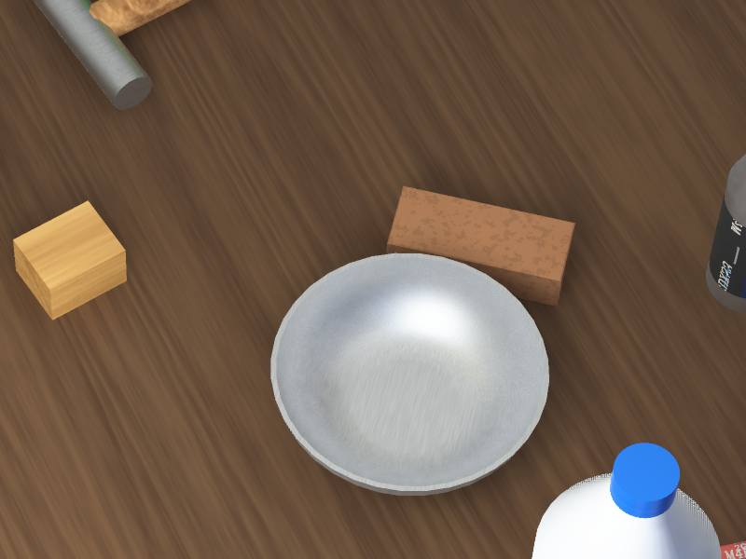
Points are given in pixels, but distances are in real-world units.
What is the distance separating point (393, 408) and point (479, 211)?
0.131m

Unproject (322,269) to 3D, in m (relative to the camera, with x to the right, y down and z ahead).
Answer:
(-0.029, -0.006, 1.892)

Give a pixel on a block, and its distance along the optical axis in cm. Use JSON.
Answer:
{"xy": [70, 260], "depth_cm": 185.1}

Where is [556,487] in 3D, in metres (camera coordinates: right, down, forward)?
(0.102, 0.116, 1.820)

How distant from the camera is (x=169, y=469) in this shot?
181.6cm

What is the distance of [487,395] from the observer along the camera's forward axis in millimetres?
1842

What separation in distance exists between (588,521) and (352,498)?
331 millimetres

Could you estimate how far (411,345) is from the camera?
1861 mm

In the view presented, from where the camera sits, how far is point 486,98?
1.963 m

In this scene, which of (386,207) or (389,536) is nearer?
(389,536)

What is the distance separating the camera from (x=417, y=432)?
1831mm

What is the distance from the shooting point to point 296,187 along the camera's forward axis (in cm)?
192.2

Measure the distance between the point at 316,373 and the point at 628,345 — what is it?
181 millimetres

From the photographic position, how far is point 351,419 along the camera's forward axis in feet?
6.015

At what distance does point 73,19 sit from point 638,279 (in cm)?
37.0

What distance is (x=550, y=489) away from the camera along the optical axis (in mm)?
1819

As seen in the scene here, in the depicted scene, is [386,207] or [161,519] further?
[386,207]

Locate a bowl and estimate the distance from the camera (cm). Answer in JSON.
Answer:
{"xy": [409, 374], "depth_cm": 185.1}
